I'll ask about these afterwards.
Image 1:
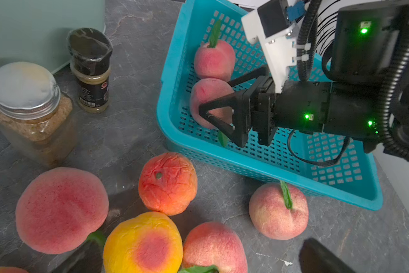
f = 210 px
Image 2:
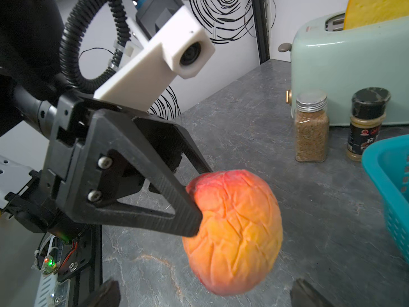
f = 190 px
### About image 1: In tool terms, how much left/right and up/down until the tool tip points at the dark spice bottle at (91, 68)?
11.1 cm to the left, 4.3 cm up

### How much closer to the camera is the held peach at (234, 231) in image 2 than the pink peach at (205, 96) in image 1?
19.9 cm

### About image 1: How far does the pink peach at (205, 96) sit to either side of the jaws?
0.8 cm to the right

